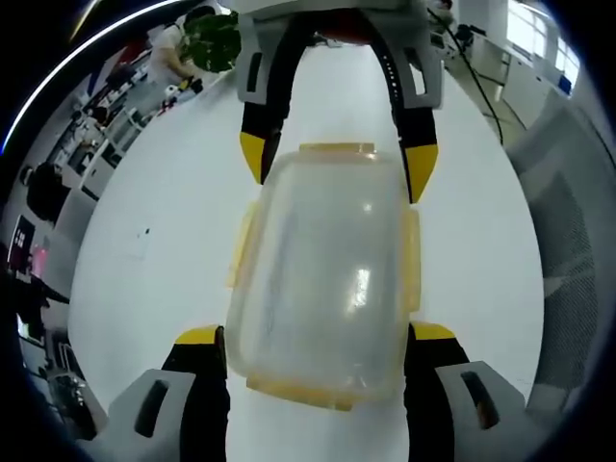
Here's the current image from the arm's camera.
> Kindly provide the distance between the surface at x=333, y=218 and the white table at x=164, y=260.
A. 24.6 cm
B. 35.7 cm
A
> How much distance lies between the surface at x=445, y=221 and the surface at x=168, y=177, point to point?
A. 45.7 cm
B. 66.8 cm
C. 31.2 cm
D. 21.4 cm
A
> Estimate, in the real 3D scene, the distance from the surface at x=464, y=136 to the surface at x=185, y=180.
A. 82.9 cm
B. 46.7 cm
B
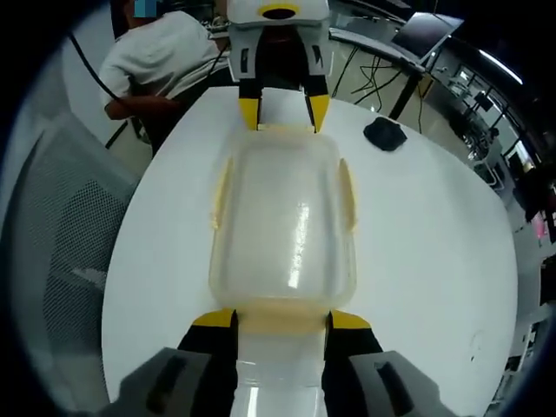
> Kindly provide the distance between the surface at x=332, y=116 and the round white table at x=417, y=243.
A. 36.4 cm
B. 16.2 cm
C. 24.3 cm
C
> How much distance lies between the surface at x=274, y=165 and the surface at x=405, y=302, point to point?
A. 22.6 cm
B. 10.6 cm
A
> Estimate, in the real 3D scene, the distance from the surface at x=191, y=195 to the surface at x=175, y=188.
A. 2.7 cm
B. 19.0 cm
C. 9.9 cm
D. 5.1 cm
A
